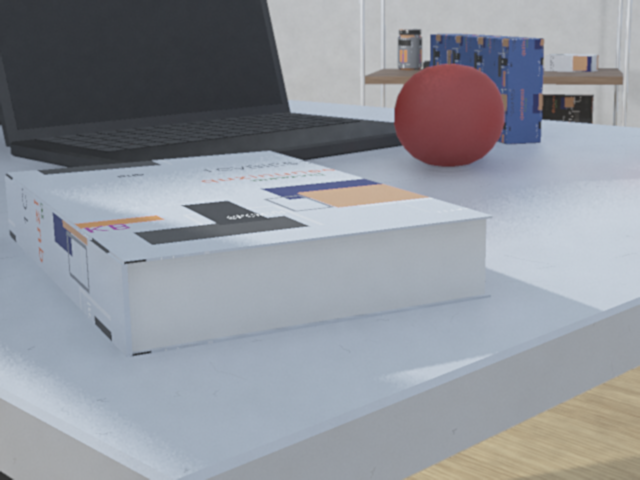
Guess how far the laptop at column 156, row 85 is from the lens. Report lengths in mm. Approx. 929 millimetres.
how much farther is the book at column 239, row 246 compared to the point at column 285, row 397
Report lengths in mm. Approx. 50 millimetres.
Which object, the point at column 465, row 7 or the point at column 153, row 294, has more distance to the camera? The point at column 465, row 7.
